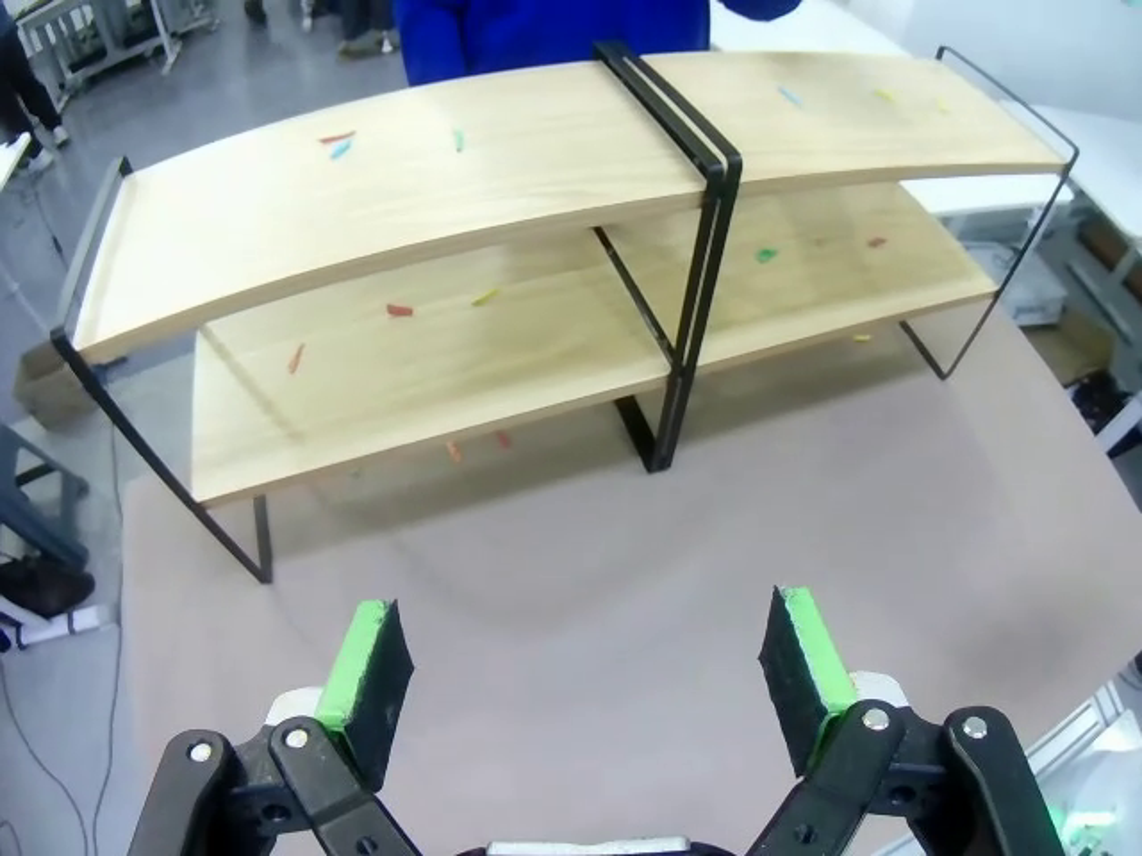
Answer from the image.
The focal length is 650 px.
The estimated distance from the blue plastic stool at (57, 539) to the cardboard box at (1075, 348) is three hundred seven centimetres.
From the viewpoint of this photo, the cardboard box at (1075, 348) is one hundred seventy-four centimetres away.
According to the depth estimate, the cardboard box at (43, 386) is one hundred forty-five centimetres from the camera.
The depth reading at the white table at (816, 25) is one hundred thirty-one centimetres.
